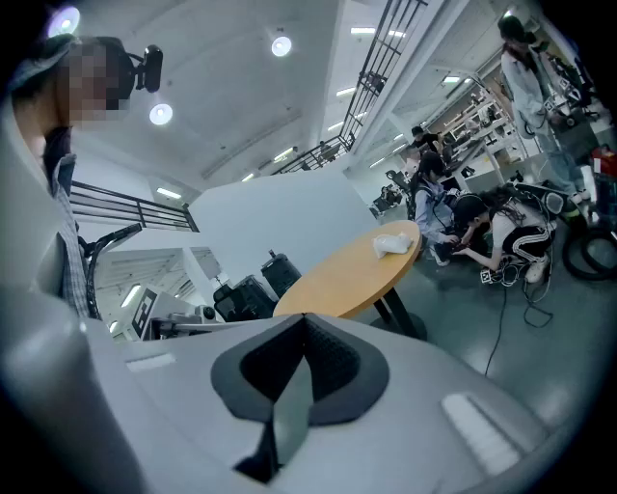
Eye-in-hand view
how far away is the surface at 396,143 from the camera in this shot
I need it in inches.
208.3 inches
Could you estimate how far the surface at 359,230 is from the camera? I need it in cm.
276.6 centimeters
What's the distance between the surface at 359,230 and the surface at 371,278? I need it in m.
2.494 meters
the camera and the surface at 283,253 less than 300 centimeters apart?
yep
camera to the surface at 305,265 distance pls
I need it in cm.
258.4 centimeters
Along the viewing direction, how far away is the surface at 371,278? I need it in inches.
16.9 inches
